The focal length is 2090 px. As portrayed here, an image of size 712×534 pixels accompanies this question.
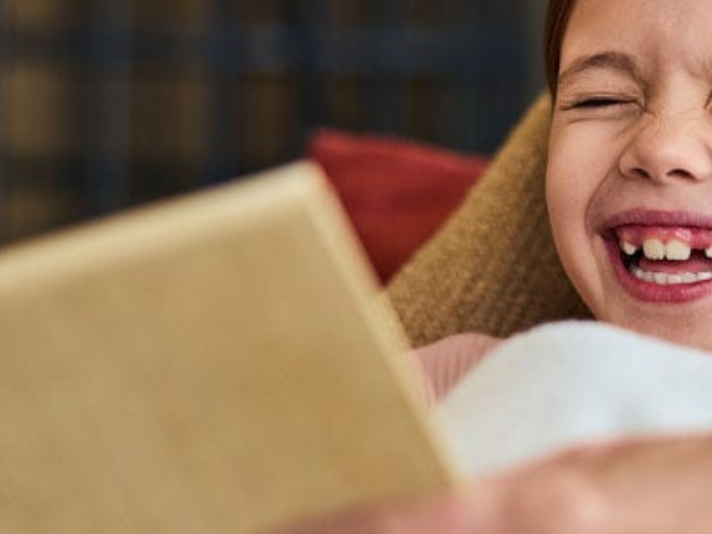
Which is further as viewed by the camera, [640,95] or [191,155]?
[191,155]

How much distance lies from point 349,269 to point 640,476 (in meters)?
0.14

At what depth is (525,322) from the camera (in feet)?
4.46

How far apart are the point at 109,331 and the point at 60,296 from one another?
0.06ft

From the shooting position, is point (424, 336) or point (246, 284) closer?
point (246, 284)

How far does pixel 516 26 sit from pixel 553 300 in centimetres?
310

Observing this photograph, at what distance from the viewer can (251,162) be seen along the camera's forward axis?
485cm

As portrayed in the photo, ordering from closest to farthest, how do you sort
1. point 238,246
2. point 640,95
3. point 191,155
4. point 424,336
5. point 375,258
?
point 238,246
point 640,95
point 424,336
point 375,258
point 191,155

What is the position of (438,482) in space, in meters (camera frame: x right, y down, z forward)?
(0.03, 0.07, 0.64)

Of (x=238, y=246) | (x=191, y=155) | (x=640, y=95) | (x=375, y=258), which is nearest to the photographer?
(x=238, y=246)

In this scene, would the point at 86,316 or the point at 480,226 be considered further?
the point at 480,226

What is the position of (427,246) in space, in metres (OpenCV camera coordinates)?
(0.05, -0.01, 1.46)

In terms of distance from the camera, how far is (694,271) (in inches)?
44.2

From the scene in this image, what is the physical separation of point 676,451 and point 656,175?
0.42 m

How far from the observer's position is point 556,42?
51.2 inches

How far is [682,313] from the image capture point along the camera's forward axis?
1.12m

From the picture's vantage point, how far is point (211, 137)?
492 cm

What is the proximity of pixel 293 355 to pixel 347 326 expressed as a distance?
0.07 ft

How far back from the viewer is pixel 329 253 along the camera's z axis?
0.60 metres

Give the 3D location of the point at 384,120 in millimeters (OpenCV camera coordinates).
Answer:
(61, -317, 4542)

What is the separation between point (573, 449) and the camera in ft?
2.27

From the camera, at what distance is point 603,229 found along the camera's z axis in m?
1.15

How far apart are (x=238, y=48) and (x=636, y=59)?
3239mm
